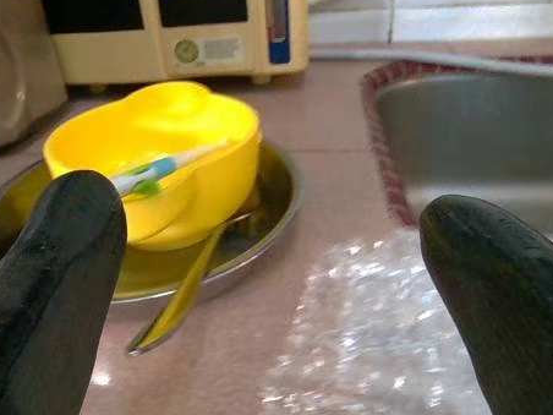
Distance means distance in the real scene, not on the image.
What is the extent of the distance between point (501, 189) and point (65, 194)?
0.547 m

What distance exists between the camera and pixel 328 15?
0.554 m

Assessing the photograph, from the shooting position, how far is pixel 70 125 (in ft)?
0.865

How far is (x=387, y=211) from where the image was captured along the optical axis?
0.952 feet

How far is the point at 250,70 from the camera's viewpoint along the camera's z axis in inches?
16.65

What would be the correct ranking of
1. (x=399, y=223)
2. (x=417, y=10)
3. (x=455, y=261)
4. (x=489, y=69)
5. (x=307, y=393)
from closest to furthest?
(x=455, y=261) < (x=307, y=393) < (x=399, y=223) < (x=489, y=69) < (x=417, y=10)

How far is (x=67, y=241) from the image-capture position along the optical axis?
7.5 centimetres

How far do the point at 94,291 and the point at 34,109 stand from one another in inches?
13.67

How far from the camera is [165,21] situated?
0.399 m

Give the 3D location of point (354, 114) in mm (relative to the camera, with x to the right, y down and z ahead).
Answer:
(63, -76, 407)

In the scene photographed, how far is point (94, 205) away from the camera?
0.289 feet

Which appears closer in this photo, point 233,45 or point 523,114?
point 233,45

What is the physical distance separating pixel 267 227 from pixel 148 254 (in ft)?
0.205

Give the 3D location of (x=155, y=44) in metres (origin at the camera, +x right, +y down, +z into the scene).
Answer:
(-0.102, -0.137, 0.409)

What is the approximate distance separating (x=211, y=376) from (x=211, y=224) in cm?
7.3

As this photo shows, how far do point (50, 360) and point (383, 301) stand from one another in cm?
13.1

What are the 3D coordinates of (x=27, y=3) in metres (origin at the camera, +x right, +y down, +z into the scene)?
(-0.188, -0.154, 0.359)

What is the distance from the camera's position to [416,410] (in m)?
0.152

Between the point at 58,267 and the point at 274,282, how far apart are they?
0.175 meters

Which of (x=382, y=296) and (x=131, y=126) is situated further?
(x=131, y=126)

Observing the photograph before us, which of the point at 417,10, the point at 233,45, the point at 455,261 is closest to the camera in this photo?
the point at 455,261

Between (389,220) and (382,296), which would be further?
(389,220)

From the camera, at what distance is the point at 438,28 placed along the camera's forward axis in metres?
0.559
